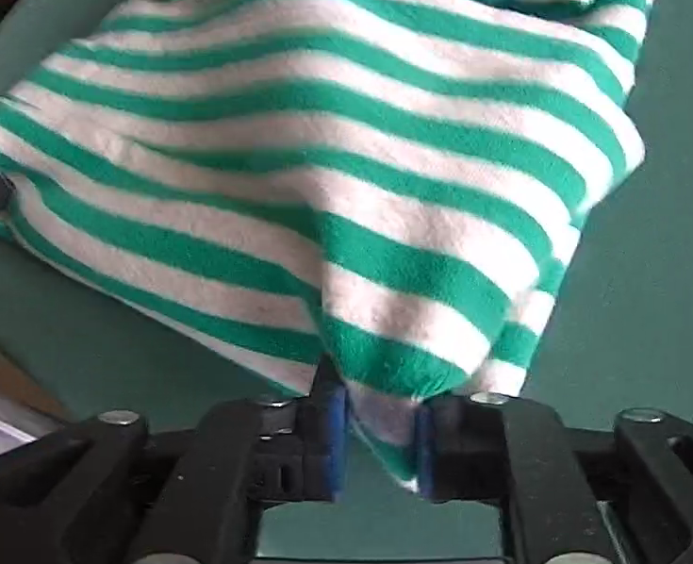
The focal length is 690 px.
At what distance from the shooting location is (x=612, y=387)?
19.2 centimetres

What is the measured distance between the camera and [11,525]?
0.203ft

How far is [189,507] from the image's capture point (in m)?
0.070

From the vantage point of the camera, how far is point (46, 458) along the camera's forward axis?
0.259 ft

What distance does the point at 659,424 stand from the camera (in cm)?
8.4

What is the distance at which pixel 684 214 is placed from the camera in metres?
0.202

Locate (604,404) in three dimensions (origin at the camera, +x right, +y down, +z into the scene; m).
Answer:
(0.074, 0.037, 0.192)

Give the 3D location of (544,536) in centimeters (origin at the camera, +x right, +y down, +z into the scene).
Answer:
(1.9, 2.5, 6.3)

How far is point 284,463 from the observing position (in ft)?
0.307

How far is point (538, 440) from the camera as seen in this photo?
0.085m

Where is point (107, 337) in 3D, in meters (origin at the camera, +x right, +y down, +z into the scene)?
(-0.102, 0.025, 0.286)

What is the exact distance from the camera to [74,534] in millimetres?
64
